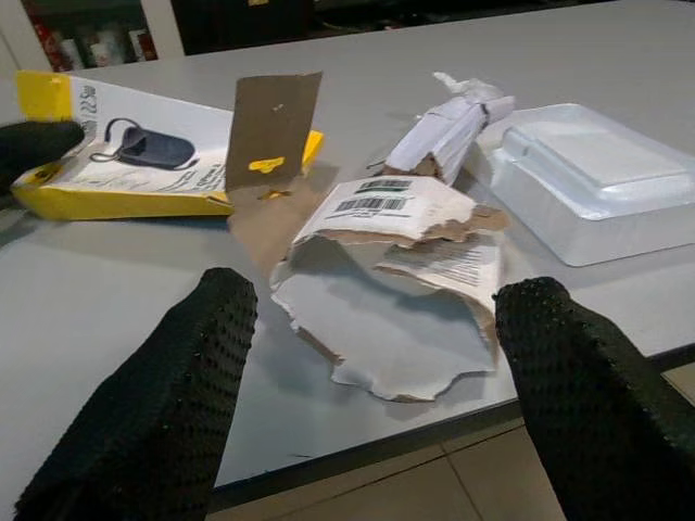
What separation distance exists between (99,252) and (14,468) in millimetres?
135

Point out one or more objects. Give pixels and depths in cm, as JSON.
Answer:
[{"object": "envelope", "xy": [391, 272], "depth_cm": 17.4}]

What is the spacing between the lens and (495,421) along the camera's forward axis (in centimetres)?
17.0

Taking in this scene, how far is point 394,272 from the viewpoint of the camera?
0.173 metres

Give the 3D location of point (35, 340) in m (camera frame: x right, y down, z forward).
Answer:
(-0.150, 0.040, 0.208)

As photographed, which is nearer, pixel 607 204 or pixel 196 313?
pixel 196 313

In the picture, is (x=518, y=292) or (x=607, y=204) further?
(x=607, y=204)

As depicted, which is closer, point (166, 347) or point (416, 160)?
point (166, 347)

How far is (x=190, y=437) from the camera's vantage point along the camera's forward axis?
65 mm

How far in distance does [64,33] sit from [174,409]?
1227 millimetres

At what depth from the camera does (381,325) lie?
0.191 m

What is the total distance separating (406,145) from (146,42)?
101.5 cm

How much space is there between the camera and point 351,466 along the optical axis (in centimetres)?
15.9

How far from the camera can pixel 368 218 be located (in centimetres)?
17.8

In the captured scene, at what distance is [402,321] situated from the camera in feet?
0.633

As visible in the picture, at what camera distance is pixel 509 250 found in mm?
241

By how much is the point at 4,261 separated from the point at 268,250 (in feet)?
0.553

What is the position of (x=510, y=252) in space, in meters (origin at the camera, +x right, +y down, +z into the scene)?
(0.088, -0.002, 0.239)
